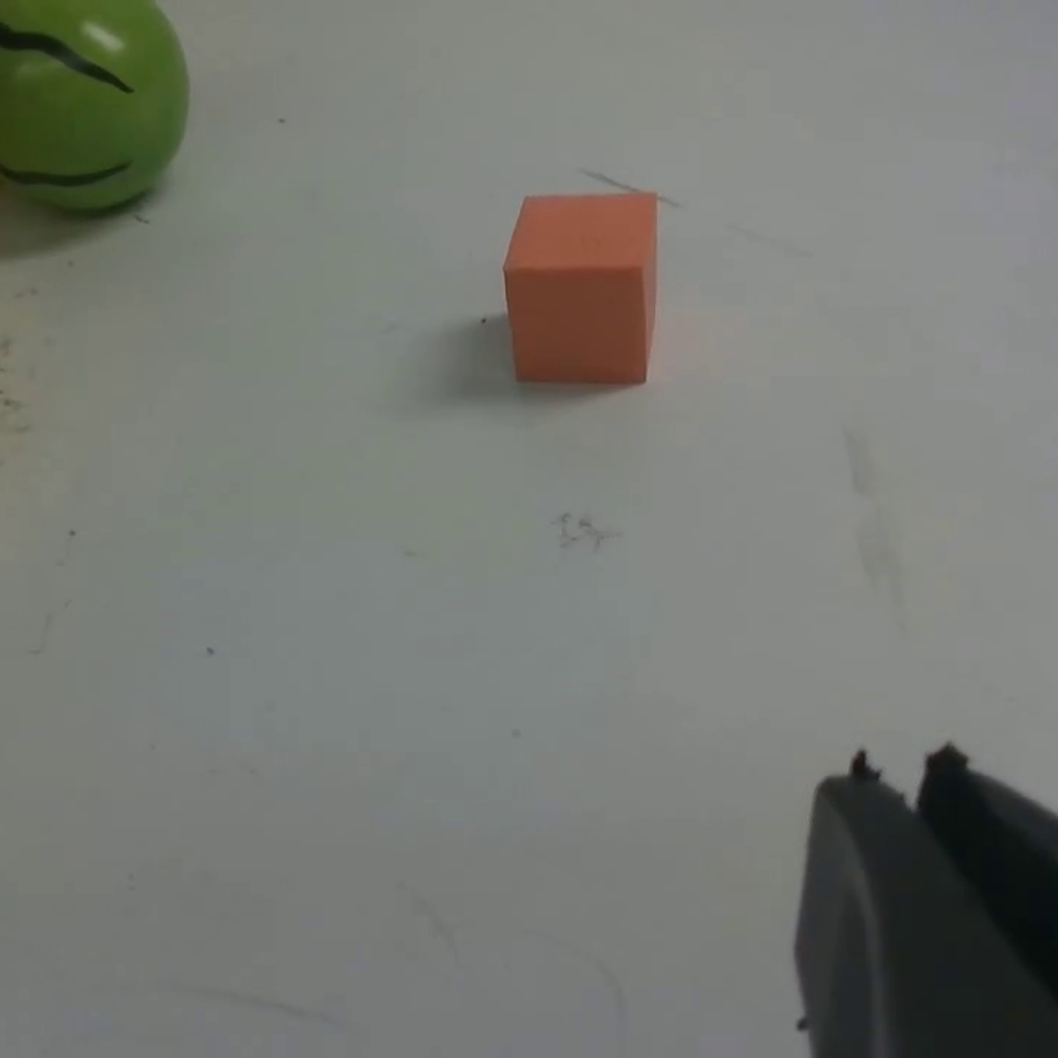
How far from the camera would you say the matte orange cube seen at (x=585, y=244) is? 32.7cm
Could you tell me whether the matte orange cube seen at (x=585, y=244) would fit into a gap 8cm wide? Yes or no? yes
